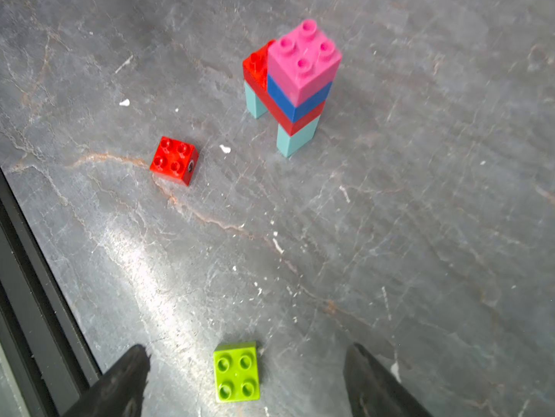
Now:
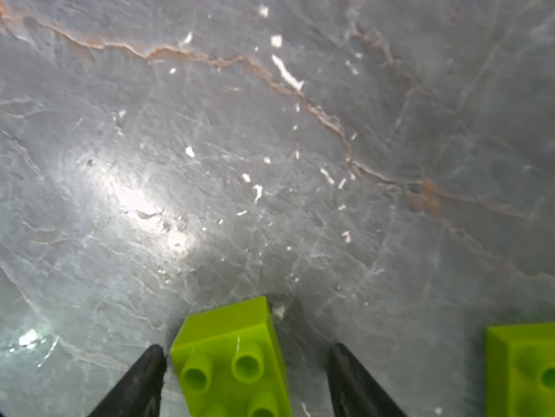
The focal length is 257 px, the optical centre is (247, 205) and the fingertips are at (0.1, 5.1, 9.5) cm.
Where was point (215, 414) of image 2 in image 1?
[227, 383]
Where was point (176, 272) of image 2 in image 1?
[217, 321]
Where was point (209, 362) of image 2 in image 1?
[229, 358]
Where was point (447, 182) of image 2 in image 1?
[338, 303]
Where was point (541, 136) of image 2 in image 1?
[375, 291]
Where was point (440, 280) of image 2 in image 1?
[335, 349]
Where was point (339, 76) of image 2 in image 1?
[297, 251]
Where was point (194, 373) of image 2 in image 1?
[222, 362]
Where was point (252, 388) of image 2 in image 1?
[245, 373]
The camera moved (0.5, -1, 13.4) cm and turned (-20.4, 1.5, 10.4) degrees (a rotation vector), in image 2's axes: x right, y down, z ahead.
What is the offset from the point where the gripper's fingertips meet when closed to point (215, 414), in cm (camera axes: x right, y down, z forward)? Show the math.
Same point in image 1: (227, 383)
Lens distortion: small, but non-square pixels can throw off triangulation
Estimated depth ≈ 7.8 cm
Right of the camera ≈ -1.0 cm
Down from the camera ≈ 5.9 cm
Offset = (right, down, depth) − fingertips = (-1.0, 5.9, 7.8) − (0.1, 5.1, 9.5) = (-1.1, 0.8, -1.7) cm
If I closed now, would that point be between the fingertips? yes
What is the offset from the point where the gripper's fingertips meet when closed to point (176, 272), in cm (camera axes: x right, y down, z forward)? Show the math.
Same point in image 1: (217, 321)
Lens distortion: small, but non-square pixels can throw off triangulation
Estimated depth ≈ 9.7 cm
Right of the camera = (x − centre x) × depth / focal length = (176 − 247) × 9.7 / 257 = -2.7 cm
Down from the camera = (y − centre y) × depth / focal length = (272 − 205) × 9.7 / 257 = 2.5 cm
Offset = (right, down, depth) − fingertips = (-2.7, 2.5, 9.7) − (0.1, 5.1, 9.5) = (-2.8, -2.6, 0.2) cm
If I closed now, would that point be between the fingertips? no
